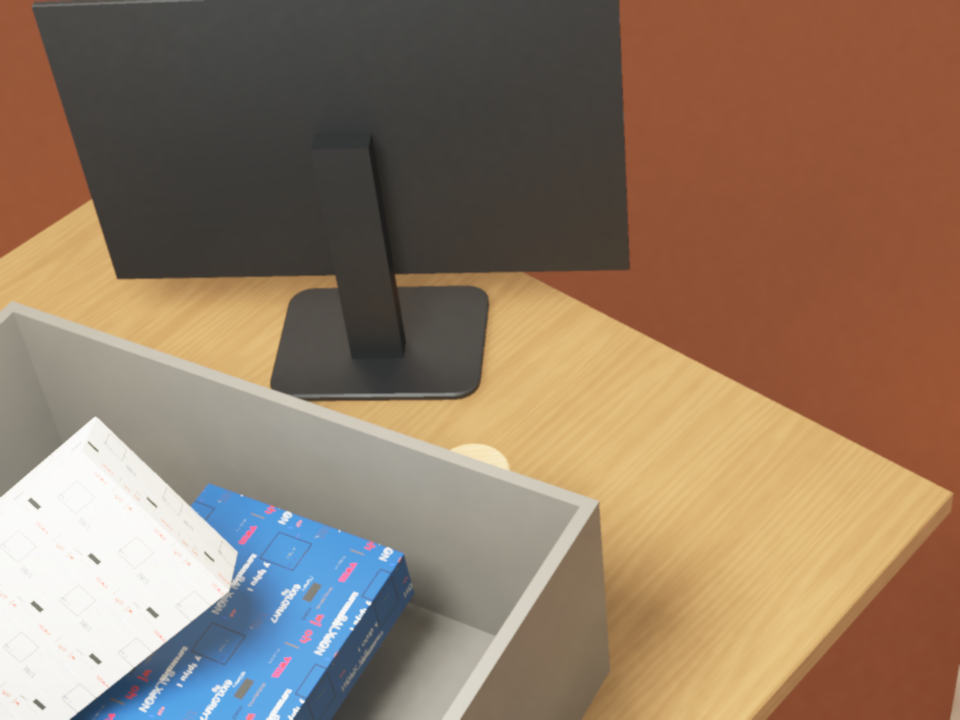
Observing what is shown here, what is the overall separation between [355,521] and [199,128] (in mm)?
413

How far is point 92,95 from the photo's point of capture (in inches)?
62.96

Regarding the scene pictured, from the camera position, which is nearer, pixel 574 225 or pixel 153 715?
pixel 153 715

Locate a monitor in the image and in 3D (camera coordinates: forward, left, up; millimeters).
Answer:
(351, 162), at (1597, 121, 186)

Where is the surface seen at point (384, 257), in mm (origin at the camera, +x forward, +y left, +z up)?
(1675, 94, 101)

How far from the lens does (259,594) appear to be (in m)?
1.398

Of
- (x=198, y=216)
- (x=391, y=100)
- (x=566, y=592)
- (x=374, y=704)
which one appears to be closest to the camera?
(x=566, y=592)

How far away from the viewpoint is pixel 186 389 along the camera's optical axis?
1492 mm

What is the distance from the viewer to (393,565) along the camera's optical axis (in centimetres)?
140.1

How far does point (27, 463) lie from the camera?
1.632 meters

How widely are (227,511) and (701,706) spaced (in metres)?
0.437

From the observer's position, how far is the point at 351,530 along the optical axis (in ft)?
4.953

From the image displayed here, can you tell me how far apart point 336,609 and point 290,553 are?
0.075 metres

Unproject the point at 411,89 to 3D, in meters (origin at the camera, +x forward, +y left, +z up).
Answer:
(1.566, 0.063, 0.249)

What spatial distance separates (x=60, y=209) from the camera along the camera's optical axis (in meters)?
3.263

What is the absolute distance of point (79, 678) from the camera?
129.8 centimetres

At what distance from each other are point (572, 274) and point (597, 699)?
1.600 metres

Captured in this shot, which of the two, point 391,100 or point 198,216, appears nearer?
point 391,100
